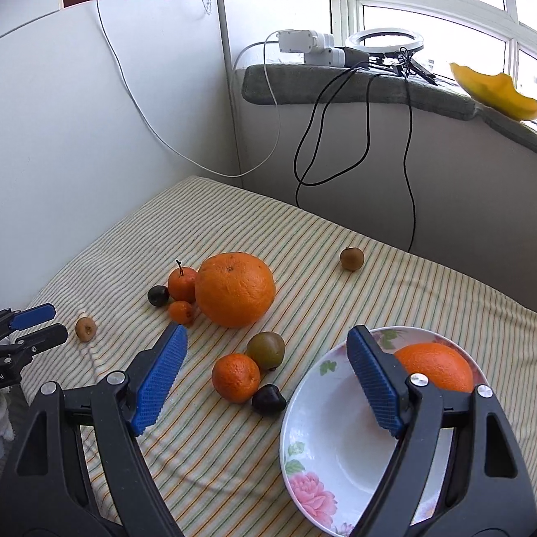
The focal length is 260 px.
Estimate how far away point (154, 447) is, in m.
0.152
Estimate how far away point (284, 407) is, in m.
0.170
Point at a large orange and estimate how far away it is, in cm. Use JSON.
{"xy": [235, 289], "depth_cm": 20.2}
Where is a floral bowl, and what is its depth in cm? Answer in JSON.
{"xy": [304, 459], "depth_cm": 13.0}
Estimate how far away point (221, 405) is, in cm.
18.1
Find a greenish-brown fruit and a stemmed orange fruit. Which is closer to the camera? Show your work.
Greenish-brown fruit: pixel (266, 350), depth ~ 19.1 cm
Stemmed orange fruit: pixel (181, 283), depth ~ 24.6 cm
Compare the depths: 19.1 < 24.6
Answer: greenish-brown fruit
